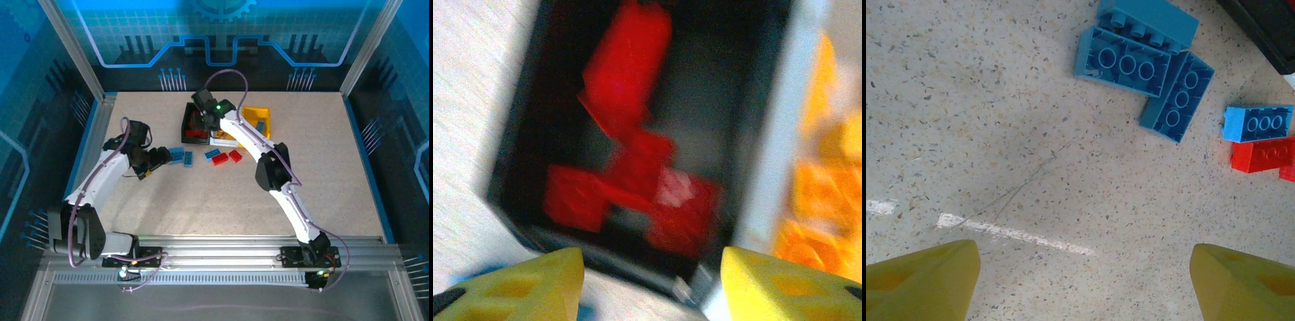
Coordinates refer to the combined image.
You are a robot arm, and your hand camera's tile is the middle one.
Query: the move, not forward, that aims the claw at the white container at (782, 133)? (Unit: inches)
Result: That's 1.9 inches right and 1.5 inches up.
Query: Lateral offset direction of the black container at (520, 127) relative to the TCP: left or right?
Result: That's left.
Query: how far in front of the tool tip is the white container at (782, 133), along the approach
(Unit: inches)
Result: 1.0 inches more.
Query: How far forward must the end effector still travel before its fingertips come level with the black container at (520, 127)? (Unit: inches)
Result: Approx. 2.3 inches.
